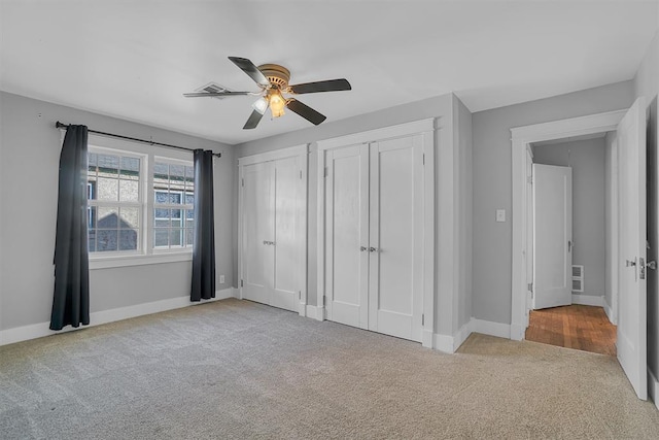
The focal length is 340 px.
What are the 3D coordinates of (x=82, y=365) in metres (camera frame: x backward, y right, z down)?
(-2.84, -2.08, 1.23)

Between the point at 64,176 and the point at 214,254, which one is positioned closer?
the point at 64,176

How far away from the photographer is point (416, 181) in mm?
3420

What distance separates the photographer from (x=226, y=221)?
5.32 m

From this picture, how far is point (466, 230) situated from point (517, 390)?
160 centimetres

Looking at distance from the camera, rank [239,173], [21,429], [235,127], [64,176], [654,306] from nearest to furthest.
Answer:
[21,429] < [654,306] < [64,176] < [235,127] < [239,173]

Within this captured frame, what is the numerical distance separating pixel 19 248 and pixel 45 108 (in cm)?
147

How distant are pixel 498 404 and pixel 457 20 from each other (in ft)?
8.21

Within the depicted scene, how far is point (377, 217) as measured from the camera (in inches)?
146

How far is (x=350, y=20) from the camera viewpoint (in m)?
2.09

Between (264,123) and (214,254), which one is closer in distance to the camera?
(264,123)

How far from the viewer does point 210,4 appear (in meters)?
1.95

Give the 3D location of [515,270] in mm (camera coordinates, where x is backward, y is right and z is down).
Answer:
(-3467, 1918, 521)

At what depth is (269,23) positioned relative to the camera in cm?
211

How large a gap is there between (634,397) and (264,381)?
263 cm

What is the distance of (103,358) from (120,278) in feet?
4.42

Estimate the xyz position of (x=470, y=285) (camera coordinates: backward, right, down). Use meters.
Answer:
(-3.65, 1.53, 0.72)

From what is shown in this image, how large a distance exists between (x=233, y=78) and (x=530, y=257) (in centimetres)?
442

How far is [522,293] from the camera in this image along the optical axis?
11.4 ft

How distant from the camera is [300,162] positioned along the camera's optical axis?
14.6 ft

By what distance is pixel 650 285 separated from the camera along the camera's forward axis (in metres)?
2.51

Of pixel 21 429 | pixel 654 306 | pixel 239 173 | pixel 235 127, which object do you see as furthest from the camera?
pixel 239 173
